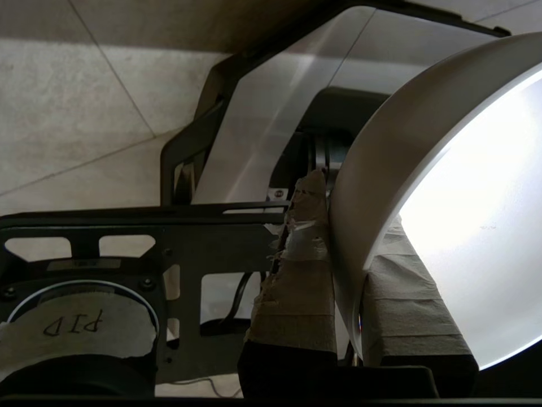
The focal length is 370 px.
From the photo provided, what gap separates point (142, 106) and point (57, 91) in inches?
4.93

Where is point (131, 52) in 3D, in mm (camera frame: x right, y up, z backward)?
(-217, 236, -599)

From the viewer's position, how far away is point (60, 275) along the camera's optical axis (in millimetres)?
238

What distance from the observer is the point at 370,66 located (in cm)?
41.7

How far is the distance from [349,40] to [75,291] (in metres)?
0.348

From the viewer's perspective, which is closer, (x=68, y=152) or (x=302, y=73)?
(x=302, y=73)

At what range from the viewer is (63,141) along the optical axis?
2.199 ft

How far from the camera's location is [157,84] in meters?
0.636

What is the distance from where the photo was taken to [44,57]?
1.920 feet

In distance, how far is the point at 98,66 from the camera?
0.604 m

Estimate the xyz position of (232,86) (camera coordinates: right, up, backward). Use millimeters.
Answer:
(-44, 136, -433)

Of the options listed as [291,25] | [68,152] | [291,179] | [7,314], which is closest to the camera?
[7,314]

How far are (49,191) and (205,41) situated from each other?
40.8 cm

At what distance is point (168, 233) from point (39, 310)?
0.084 metres

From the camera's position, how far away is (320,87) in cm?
42.4

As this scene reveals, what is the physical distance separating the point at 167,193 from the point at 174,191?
26mm

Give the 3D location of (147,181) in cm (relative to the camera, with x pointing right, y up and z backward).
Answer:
(-24.1, 4.4, -74.8)

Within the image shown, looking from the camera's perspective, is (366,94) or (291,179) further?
(291,179)

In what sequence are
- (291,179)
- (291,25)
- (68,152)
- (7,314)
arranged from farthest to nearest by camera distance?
(68,152) > (291,179) > (291,25) > (7,314)

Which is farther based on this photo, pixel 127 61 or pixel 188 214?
pixel 127 61

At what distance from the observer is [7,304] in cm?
23.8

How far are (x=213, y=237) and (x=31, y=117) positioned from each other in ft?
1.741

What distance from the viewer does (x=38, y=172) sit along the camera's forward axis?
2.292 ft
